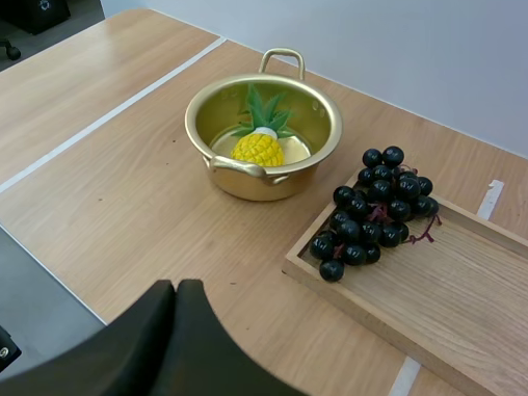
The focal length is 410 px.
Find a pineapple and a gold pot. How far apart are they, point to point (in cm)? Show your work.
Pineapple: pixel (259, 148), depth ≈ 41.5 cm
Gold pot: pixel (298, 177), depth ≈ 41.0 cm
Offset in the image plane ≈ 5.0 cm
Depth offset = 41.5 - 41.0 = 0.5 cm
Total distance = √(offset in the image plane² + depth offset²) = √(5.0² + 0.5²) = 5.0 cm
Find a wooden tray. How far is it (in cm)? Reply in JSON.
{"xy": [470, 298], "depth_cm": 35.4}
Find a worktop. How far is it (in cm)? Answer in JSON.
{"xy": [97, 142], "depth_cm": 51.1}
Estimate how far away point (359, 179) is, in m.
0.420
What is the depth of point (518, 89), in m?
0.439
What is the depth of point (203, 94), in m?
0.460
